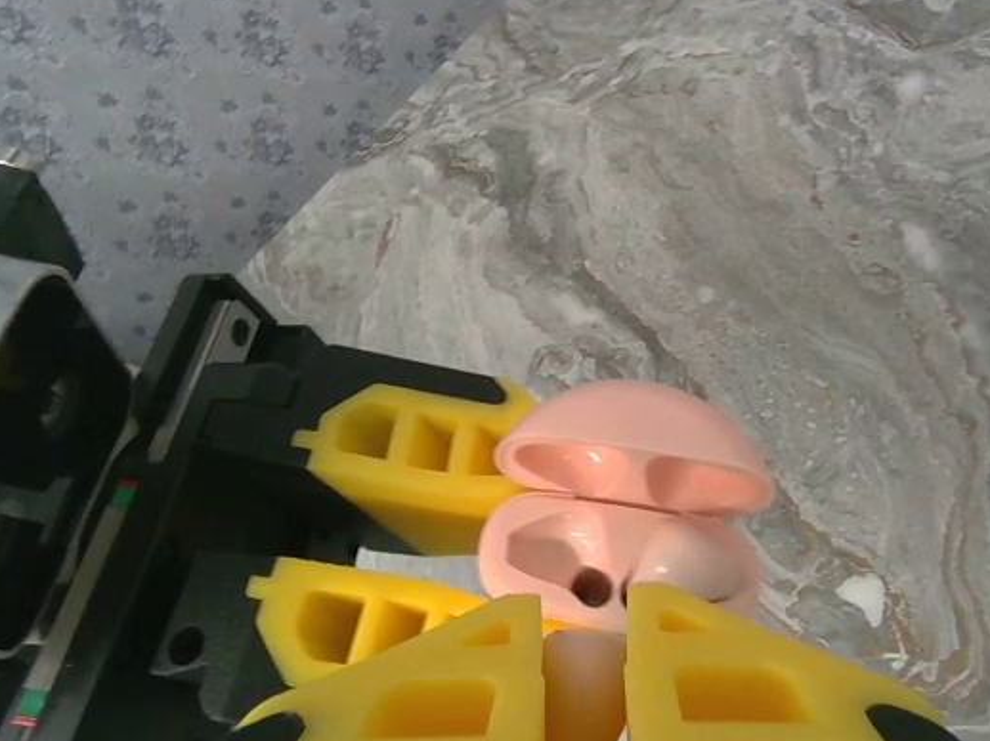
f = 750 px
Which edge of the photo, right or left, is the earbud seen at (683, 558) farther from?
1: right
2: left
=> 2: left
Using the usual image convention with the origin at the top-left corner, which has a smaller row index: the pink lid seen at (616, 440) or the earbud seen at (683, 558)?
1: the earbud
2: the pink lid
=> 2: the pink lid
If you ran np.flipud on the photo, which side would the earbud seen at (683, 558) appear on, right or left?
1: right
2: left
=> 1: right
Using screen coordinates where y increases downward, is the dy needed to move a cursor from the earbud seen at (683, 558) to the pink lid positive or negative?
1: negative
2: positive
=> 1: negative
